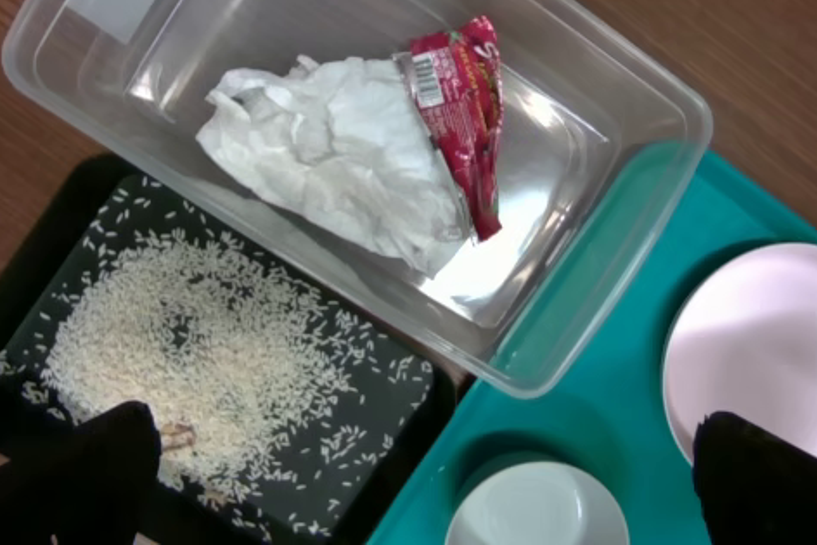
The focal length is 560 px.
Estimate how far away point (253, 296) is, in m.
0.374
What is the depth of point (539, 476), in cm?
39.2
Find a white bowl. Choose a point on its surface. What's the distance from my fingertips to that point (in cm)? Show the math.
Where the fingertips would meet: pixel (425, 434), depth ~ 9.5 cm
White bowl: pixel (540, 504), depth ~ 39.6 cm
Forward = object depth - fingertip depth = 39.6 - 9.5 = 30.1 cm
Right of the fingertips ~ 7.9 cm
Down from the fingertips ~ 15.6 cm
Straight-line distance = sqrt(forward**2 + right**2 + down**2) = sqrt(30.1**2 + 7.9**2 + 15.6**2) = 34.8 cm
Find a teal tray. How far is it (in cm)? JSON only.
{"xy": [594, 424], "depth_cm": 40.2}
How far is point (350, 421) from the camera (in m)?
0.384
